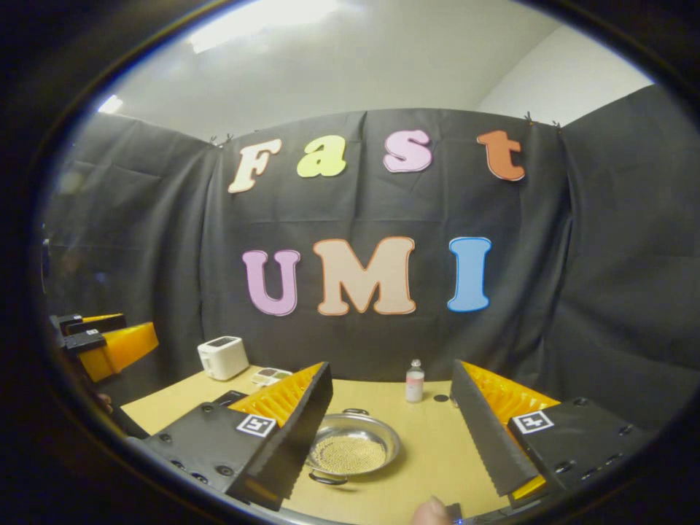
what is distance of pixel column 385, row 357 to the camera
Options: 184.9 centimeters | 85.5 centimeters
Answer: 85.5 centimeters
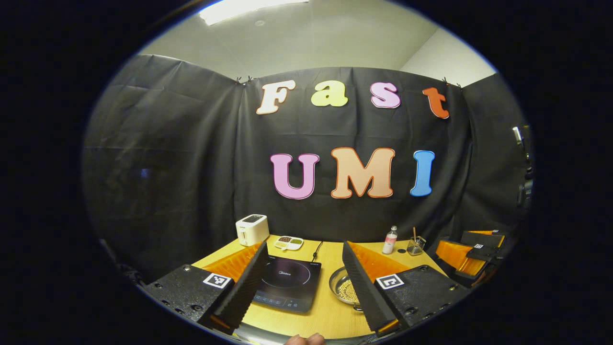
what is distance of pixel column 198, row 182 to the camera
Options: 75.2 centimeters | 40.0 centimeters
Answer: 75.2 centimeters
